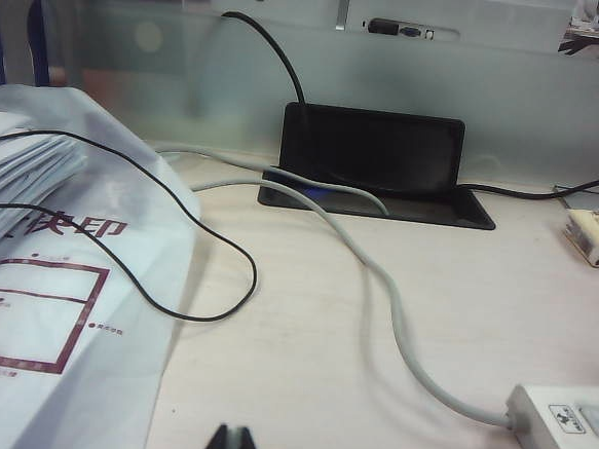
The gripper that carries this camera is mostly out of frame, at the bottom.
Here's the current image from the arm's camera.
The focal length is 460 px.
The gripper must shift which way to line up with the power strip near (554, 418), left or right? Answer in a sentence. Compared with the jaws, the power strip near (554, 418) is off to the right.
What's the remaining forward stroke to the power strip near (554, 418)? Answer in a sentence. To be level with the power strip near (554, 418), the gripper must still advance 109 mm.
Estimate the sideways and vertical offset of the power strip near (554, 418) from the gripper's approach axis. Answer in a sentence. To line the gripper up with the power strip near (554, 418) in its own frame, it should move 154 mm to the right and 120 mm down.
